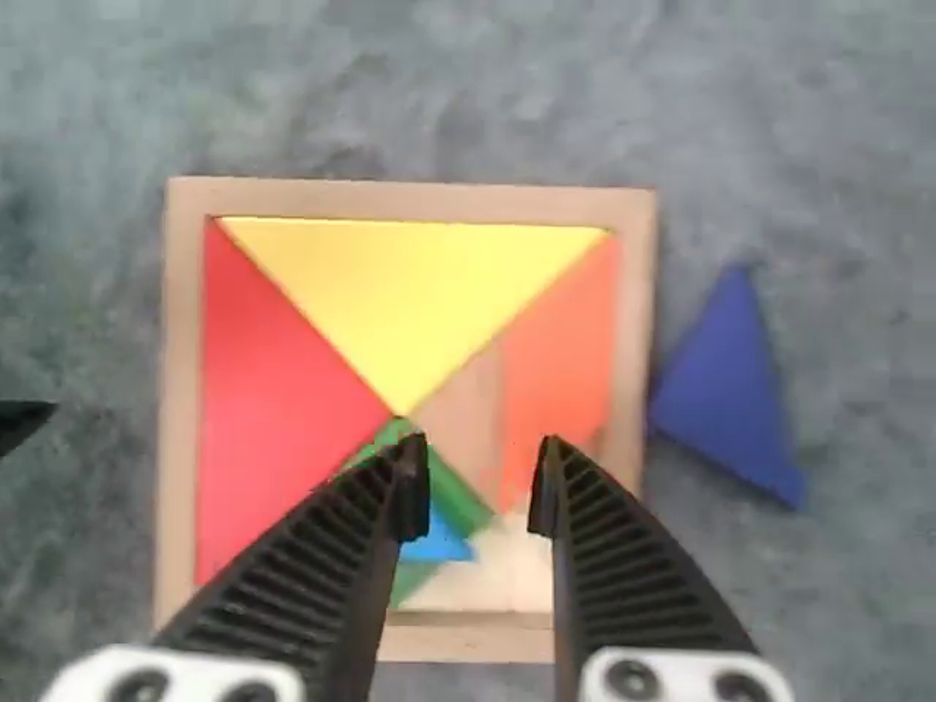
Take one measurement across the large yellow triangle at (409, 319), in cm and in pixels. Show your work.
Physical span: about 4.8 cm
Opposite edges: (407, 412), (413, 223)
Apparent span = sqrt((413 - 407)^2 + (412 - 223)^2) = 189 px
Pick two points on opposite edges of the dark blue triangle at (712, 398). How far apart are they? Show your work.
Physical span: about 3.4 cm
Opposite edges: (647, 414), (780, 383)
Apparent span = sqrt((780 - 647)^2 + (414 - 383)^2) = 137 px
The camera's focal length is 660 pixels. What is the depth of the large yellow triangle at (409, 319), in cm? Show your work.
Depth = focal length * physical span / apparent span = 660 * 4.8 / 189 = 16.8 cm
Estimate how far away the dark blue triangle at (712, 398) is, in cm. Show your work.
Depth = focal length * physical span / apparent span = 660 * 3.4 / 137 = 16.4 cm
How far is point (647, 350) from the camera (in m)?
0.17
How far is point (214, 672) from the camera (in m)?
0.07
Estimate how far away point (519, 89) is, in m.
0.17
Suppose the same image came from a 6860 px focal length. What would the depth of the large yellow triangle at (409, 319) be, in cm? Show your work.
Depth = focal length * physical span / apparent span = 6860 * 4.8 / 189 = 174.2 cm
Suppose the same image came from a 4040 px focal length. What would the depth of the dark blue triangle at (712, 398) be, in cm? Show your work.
Depth = focal length * physical span / apparent span = 4040 * 3.4 / 137 = 100.3 cm
